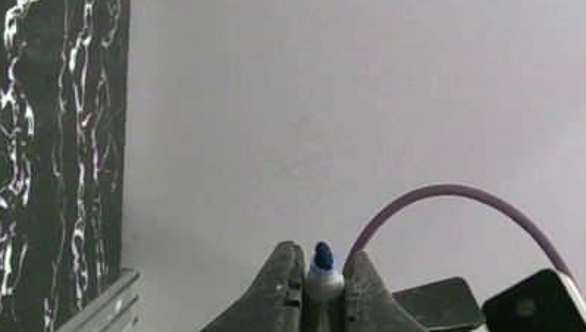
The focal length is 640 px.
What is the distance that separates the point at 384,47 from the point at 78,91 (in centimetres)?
32.9

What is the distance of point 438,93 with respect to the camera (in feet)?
2.36

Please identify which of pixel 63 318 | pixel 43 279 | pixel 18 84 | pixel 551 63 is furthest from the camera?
pixel 551 63

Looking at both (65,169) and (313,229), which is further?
(313,229)

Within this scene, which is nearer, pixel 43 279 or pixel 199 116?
pixel 43 279

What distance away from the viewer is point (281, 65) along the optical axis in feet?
2.39

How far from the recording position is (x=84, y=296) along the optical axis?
643mm

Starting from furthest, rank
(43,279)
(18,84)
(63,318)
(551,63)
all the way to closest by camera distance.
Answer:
1. (551,63)
2. (63,318)
3. (43,279)
4. (18,84)

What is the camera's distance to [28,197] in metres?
0.52

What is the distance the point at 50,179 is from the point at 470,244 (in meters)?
0.46

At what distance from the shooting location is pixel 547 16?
27.36 inches

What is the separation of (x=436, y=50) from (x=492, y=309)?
1.543 feet

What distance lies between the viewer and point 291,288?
4.48 inches

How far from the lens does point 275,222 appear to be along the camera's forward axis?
75.5cm

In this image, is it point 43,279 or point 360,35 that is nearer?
point 43,279

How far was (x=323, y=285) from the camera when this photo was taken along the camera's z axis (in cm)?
12.5

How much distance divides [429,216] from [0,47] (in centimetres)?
48.2

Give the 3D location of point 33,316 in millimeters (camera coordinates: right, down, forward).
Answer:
(-217, 126, 540)

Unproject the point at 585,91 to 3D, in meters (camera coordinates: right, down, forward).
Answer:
(0.331, -0.084, 0.700)

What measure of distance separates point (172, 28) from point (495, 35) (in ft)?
1.19

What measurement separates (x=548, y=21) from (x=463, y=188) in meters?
0.21

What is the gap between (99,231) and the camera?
67.1 centimetres

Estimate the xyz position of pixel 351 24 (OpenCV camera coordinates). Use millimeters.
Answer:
(67, -159, 716)
